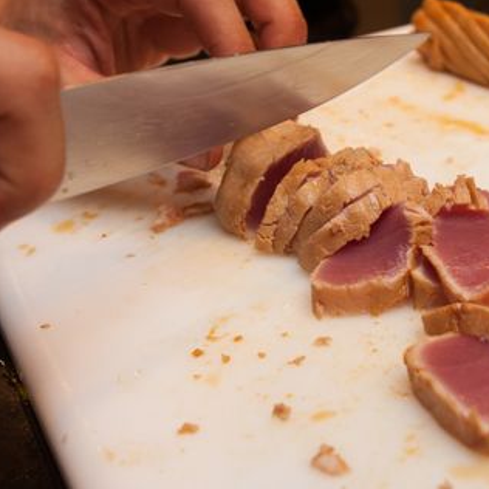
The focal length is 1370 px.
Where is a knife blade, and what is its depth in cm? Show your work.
Pixel: (208, 106)
Opposite edges: (68, 146), (424, 37)
Size in the image = √((424 − 68)² + (146 − 37)²) = 372 px
True size ≈ 17.3 cm
Depth = focal length × true size / size in the image = 1370 × 17.3 / 372 = 63.7 cm
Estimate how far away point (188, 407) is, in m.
0.584
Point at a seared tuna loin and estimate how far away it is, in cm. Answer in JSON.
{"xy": [478, 390], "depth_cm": 56.2}
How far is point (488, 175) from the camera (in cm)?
70.9
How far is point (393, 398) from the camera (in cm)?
58.1
